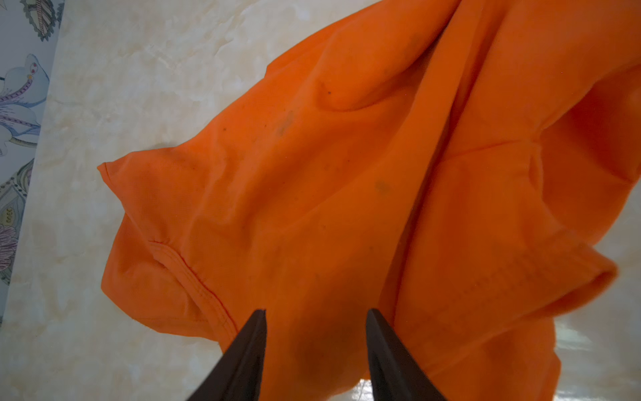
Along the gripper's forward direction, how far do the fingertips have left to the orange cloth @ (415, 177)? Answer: ~4 centimeters
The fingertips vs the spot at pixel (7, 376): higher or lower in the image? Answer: higher
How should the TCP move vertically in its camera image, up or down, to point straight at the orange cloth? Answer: up
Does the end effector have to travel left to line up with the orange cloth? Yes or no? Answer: no
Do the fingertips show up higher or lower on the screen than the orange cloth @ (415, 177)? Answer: lower
